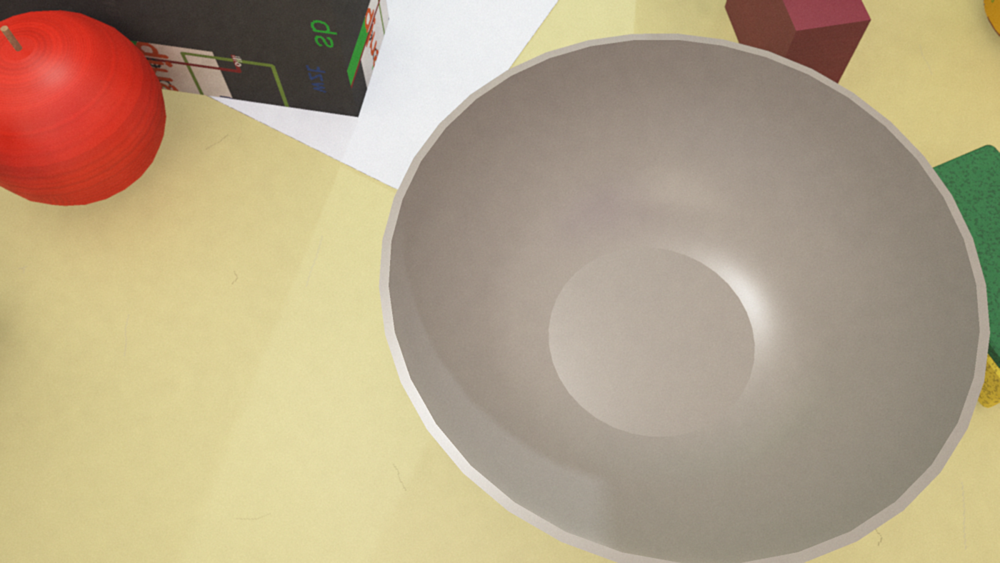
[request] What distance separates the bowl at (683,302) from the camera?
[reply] The bowl at (683,302) is at a depth of 0.337 metres.
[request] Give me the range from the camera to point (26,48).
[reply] Point (26,48) appears at a camera distance of 0.312 metres.
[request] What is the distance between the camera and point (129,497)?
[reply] The distance between the camera and point (129,497) comes out to 0.309 metres.
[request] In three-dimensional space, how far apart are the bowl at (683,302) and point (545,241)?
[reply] Taking depth into account, the bowl at (683,302) and point (545,241) are 0.059 metres apart.
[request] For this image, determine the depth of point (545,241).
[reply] The z-distance from the camera to point (545,241) is 0.344 metres.
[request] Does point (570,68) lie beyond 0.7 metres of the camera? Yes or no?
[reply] No
